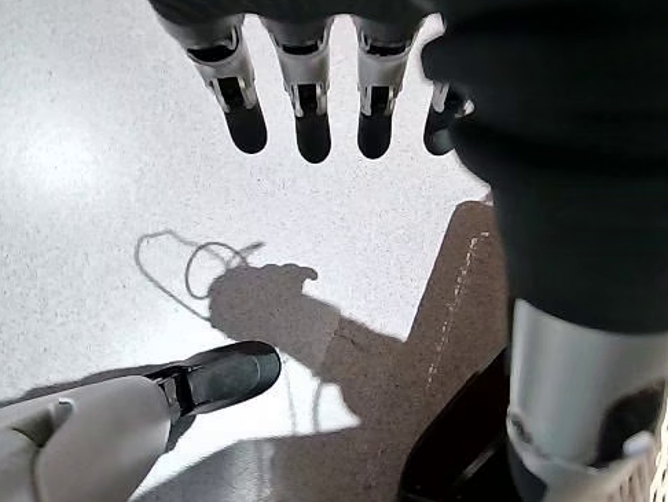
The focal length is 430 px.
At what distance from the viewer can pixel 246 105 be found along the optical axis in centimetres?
16.1

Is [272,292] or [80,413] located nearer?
[80,413]

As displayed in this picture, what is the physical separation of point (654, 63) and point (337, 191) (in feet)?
1.776

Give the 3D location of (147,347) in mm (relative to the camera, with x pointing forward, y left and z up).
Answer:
(499, 220, -114)

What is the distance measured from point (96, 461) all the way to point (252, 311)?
1.002 ft

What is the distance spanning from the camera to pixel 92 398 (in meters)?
0.253

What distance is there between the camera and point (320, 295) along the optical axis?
0.547 m

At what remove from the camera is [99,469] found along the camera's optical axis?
229 millimetres

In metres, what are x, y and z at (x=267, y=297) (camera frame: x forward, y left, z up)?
(0.536, 0.084, -0.059)

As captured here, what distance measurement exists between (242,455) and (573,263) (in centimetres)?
51.1

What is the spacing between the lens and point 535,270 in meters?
0.065

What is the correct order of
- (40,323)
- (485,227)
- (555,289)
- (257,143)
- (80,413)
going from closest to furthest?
(555,289)
(257,143)
(80,413)
(40,323)
(485,227)

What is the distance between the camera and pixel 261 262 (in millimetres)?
545

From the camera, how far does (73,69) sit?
1.835ft

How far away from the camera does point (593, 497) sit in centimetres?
8.5

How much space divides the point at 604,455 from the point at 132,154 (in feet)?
1.909

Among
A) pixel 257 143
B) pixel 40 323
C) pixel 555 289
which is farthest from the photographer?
pixel 40 323

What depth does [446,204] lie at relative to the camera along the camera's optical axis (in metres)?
0.605

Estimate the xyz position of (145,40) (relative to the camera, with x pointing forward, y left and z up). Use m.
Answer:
(0.588, 0.255, 0.283)

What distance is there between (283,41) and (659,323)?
0.128 metres

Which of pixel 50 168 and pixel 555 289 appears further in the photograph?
pixel 50 168

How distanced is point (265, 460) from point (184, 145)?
0.405 m
